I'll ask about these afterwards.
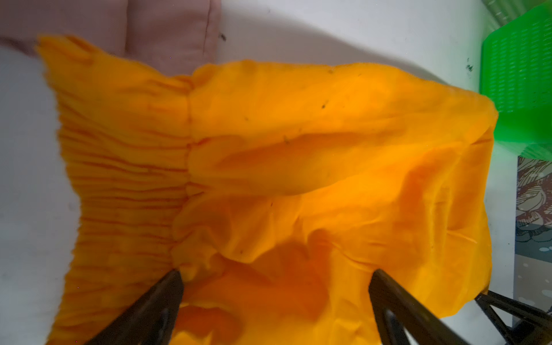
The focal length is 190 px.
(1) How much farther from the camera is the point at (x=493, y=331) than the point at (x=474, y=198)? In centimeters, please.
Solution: by 17.6 cm
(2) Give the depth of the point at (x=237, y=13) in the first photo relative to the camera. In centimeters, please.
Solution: 14.6 cm.
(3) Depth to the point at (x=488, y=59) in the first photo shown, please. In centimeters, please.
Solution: About 37.0 cm from the camera.
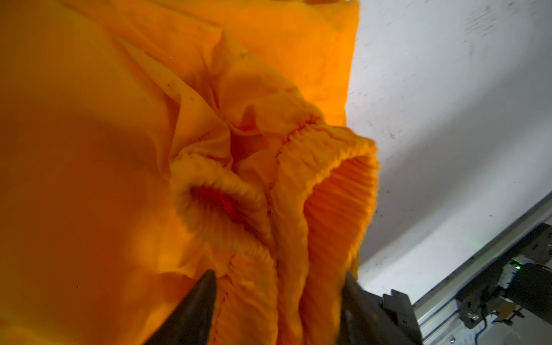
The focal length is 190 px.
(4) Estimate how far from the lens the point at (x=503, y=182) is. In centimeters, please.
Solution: Approximately 27.2 cm.
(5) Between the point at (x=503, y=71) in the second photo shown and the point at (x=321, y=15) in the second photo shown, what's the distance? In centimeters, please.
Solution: 25.0 cm or so.
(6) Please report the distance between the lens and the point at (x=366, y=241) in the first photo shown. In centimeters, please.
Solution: Around 18.2 cm.
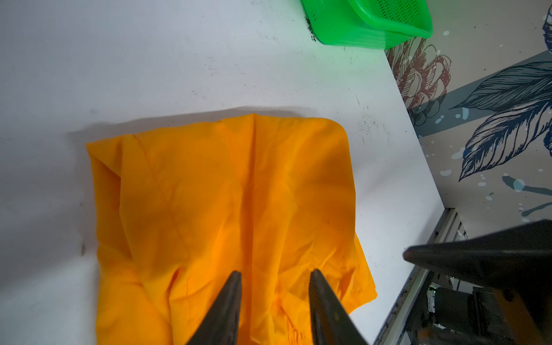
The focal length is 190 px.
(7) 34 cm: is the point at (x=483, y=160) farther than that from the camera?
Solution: yes
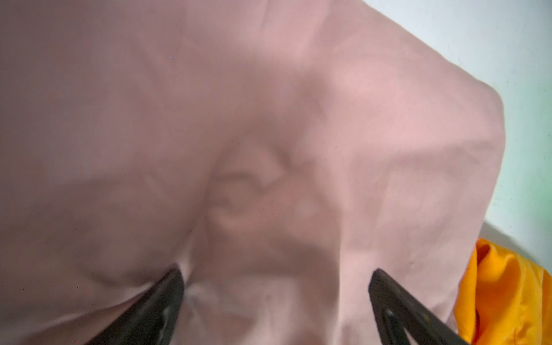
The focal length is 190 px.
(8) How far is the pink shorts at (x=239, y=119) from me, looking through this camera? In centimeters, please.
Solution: 10.1 cm.
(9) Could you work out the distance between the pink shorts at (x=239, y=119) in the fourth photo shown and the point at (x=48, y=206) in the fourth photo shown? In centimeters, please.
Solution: It comes to 8.6 cm.
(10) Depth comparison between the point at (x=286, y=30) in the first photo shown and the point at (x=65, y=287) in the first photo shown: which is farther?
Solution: Farther: the point at (x=286, y=30) in the first photo shown
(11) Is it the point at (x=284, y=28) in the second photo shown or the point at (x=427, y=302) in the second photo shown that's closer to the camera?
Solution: The point at (x=284, y=28) in the second photo shown is nearer the lens.
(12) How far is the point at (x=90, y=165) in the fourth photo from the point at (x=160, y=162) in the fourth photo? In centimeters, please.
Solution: The distance is about 2.6 cm.
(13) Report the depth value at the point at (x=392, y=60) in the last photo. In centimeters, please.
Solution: 12.7 cm.
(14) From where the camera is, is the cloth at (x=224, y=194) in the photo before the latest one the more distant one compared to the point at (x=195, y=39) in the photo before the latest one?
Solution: no
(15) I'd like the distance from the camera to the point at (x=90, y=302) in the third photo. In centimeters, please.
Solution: Close to 14.4 cm.
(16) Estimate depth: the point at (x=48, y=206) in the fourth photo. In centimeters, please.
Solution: Depth: 7.9 cm.
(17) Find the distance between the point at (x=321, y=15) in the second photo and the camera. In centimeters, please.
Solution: Its depth is about 15.0 cm.
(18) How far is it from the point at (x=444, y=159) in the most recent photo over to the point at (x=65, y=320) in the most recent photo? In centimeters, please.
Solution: approx 22.6 cm
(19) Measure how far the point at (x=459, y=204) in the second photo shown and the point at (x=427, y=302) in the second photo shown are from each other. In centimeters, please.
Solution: Close to 14.0 cm.
